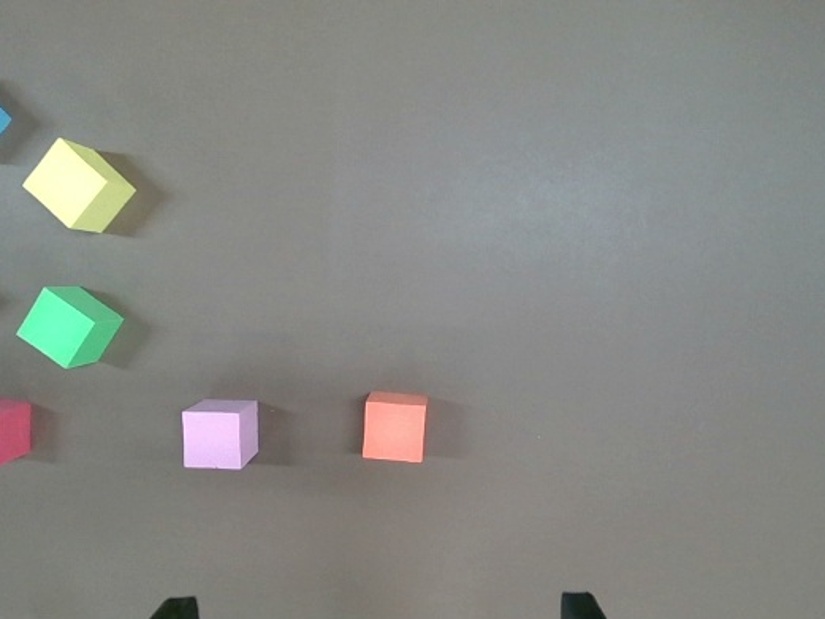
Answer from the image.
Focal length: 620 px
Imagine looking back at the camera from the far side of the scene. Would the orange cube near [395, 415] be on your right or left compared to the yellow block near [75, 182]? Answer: Left.
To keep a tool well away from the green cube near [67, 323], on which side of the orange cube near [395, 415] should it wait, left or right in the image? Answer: Right.
